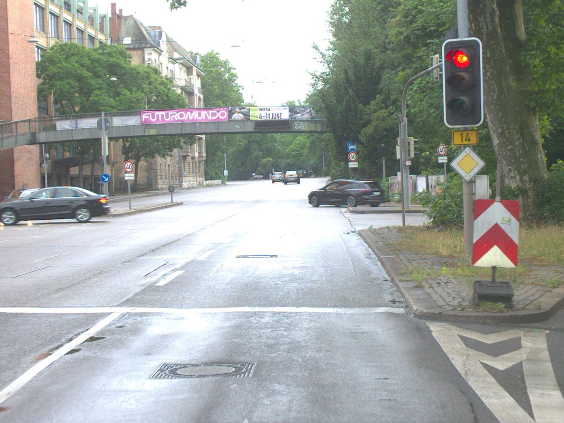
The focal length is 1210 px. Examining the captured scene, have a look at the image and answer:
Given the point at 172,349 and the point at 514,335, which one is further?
the point at 514,335

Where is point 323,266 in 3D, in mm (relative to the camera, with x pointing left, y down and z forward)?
(-706, 941, 20847)

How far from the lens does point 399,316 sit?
43.6 feet

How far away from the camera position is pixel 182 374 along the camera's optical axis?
31.2 ft

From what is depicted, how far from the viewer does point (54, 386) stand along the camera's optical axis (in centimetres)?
885

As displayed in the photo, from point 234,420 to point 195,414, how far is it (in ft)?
1.20

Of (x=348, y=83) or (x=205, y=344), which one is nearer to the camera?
(x=205, y=344)

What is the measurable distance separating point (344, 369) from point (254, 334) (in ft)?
7.41

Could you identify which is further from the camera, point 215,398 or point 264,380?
point 264,380

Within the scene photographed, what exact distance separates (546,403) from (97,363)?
12.0 ft

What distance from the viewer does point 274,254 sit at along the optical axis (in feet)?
79.1

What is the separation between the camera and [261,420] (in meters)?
7.65

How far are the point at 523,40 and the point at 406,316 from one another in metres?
20.1

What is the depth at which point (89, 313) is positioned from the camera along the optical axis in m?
13.7

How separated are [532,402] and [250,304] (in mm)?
6477

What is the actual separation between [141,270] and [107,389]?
38.1 feet

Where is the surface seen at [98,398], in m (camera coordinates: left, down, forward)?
(1.29, 1.31, 8.51)

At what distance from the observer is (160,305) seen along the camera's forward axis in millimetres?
14626

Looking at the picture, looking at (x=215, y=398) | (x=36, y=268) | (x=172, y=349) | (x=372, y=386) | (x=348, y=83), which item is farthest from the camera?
(x=348, y=83)

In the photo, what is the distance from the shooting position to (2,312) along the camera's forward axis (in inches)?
549

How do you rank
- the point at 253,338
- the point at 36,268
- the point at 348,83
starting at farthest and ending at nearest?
the point at 348,83, the point at 36,268, the point at 253,338

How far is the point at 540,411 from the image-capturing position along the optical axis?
27.8 feet

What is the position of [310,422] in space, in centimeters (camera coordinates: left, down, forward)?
(-18, 132, 762)
